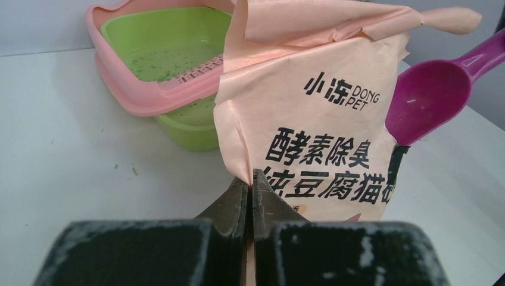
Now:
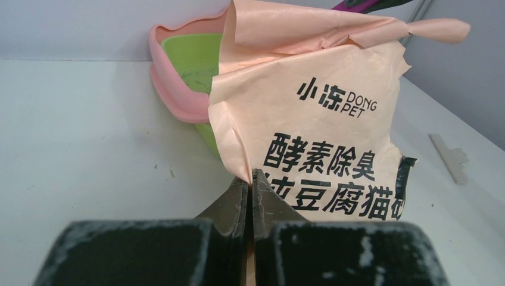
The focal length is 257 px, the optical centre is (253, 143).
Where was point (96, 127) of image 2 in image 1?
[42, 131]
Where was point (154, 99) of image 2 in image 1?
[105, 92]
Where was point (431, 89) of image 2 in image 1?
hidden
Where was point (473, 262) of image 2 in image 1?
[433, 213]
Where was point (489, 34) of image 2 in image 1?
out of view
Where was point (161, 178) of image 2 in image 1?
[124, 178]
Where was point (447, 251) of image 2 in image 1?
[411, 206]
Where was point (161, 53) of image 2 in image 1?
[101, 40]
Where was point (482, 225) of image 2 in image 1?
[441, 177]
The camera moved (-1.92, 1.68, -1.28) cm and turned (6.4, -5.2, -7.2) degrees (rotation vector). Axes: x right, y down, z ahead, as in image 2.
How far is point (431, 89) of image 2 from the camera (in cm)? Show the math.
Match in image 1: hidden, so can't triangulate
Depth by eye ≈ 81.0 cm
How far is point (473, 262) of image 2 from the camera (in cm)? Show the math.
Match in image 1: (433, 213)
Lens distortion: small
With the camera's turn undone = (433, 213) rotated by (-6.4, 5.2, 7.2) degrees = (466, 278)
Parallax in y = 278 − 262 = 16 px
Pixels from centre = 278 − 143 = 135 px
Depth = (focal length × move down − pixels from centre × move ahead) ÷ parallax = (257 × 1.68 − 135 × (-1.28)) ÷ 16 = (431.76 − (-172.8)) ÷ 16 = 604.56 ÷ 16 = 37.8 cm
